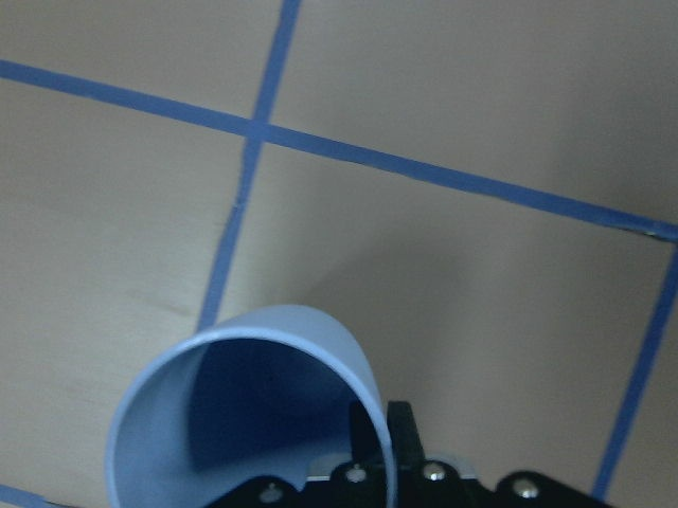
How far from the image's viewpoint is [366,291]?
27.5 centimetres

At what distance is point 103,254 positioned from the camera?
27.9 cm

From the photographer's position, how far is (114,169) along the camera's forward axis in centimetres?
27.5

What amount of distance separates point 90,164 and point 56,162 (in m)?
0.02

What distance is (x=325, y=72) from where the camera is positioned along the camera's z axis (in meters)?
0.27

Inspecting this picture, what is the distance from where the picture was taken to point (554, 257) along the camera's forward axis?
27.1 cm

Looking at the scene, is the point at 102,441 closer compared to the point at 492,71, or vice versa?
the point at 492,71

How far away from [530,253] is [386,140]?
0.331 ft

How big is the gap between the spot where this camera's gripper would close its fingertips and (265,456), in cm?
6.6

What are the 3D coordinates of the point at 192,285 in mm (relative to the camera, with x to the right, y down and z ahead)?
(-85, 17, 278)

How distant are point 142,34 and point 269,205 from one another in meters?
0.12

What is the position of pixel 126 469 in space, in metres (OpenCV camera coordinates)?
(-0.062, 0.062, 0.142)

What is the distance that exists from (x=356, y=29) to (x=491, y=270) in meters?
0.15

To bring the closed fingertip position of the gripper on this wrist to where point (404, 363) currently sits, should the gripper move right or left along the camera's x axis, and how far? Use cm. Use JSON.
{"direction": "right", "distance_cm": 2.3}

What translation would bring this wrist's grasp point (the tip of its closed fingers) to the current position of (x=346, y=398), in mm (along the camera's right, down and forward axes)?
(-10, 12, 77)

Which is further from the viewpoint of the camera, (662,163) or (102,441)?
(102,441)

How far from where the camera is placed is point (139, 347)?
0.28 meters

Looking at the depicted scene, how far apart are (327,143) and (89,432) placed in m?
0.22

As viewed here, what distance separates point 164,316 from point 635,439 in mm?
275

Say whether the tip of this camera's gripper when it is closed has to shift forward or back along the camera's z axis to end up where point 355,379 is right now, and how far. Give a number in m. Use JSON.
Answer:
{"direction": "back", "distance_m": 0.026}

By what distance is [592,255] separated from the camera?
27.0cm

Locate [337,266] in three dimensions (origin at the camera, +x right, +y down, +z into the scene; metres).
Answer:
(-0.002, 0.006, 0.275)

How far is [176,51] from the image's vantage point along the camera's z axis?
0.27 m

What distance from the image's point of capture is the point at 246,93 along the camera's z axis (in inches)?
10.65
